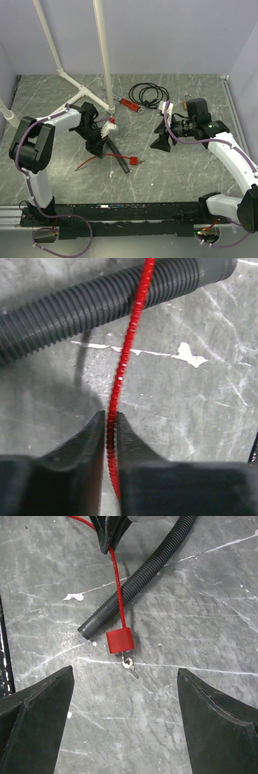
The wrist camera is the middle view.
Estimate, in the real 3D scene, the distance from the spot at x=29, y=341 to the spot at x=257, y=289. 19.3 cm.
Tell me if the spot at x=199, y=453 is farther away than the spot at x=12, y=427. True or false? True.
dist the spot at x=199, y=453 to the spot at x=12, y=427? 17.0 cm.
